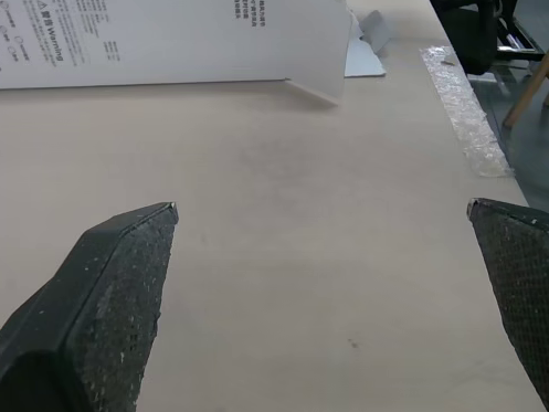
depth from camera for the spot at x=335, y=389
169 mm
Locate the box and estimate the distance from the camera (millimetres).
x=147, y=23, 308 mm
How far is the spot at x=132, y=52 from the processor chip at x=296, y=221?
No processor chip in this image
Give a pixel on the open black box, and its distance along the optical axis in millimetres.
Not in this picture
